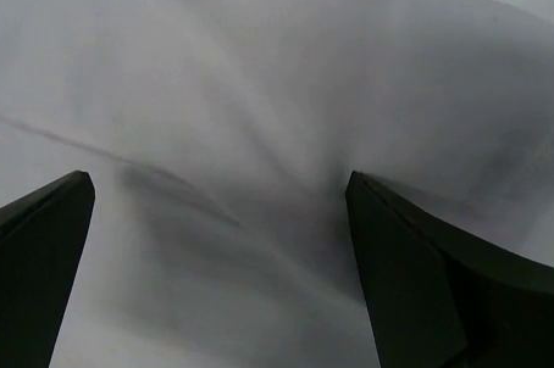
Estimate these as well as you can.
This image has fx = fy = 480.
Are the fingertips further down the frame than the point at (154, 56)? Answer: Yes.
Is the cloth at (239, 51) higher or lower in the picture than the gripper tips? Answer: Higher.
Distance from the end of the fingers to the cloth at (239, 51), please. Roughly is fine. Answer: Roughly 4 cm.
